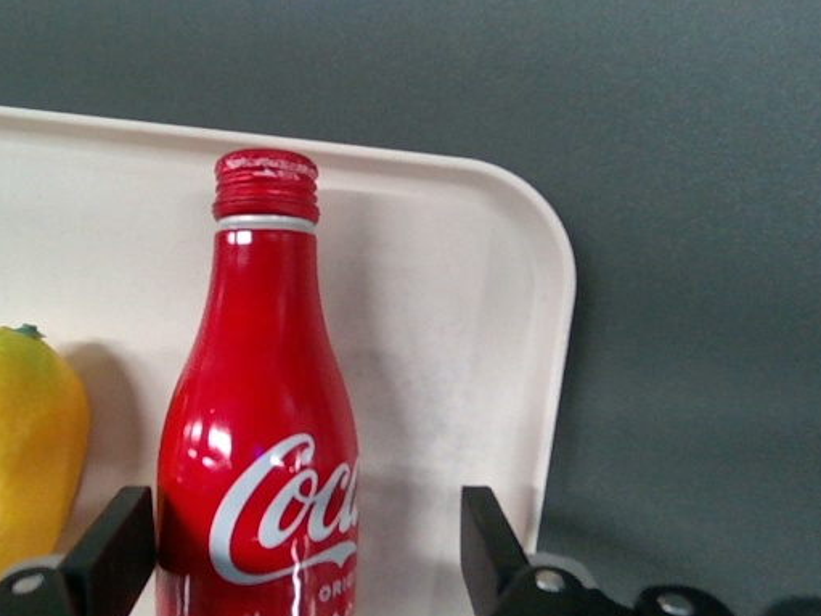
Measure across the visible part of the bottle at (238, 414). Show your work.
Actual size ≈ 4.4 cm
Endpoints: (167, 414), (352, 414)
Size in the image = 352 − 167 = 185 px
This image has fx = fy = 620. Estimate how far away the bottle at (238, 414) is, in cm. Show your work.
Depth = focal length × actual size ÷ size in the image = 620 × 4.4 ÷ 185 = 14.7 cm
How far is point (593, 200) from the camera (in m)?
0.188
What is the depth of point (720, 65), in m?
0.186
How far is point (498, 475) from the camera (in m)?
0.184
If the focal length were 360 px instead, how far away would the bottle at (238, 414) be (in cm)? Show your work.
Depth = focal length × actual size ÷ size in the image = 360 × 4.4 ÷ 185 = 8.6 cm
